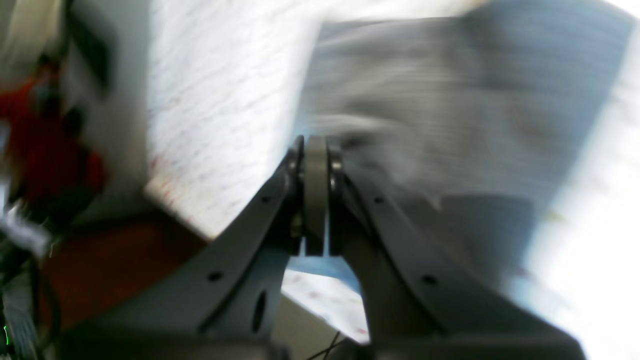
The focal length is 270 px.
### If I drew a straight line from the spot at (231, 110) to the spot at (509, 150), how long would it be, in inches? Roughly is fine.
Close to 12 in.

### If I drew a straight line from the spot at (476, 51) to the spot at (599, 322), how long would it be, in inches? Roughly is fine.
Close to 7 in.

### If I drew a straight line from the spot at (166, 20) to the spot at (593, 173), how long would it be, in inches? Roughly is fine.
Close to 22 in.

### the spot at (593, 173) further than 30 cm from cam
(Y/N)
N

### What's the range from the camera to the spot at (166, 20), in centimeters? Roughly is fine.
Close to 44 cm.

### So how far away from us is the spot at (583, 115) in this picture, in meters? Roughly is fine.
I'd say 0.16 m.

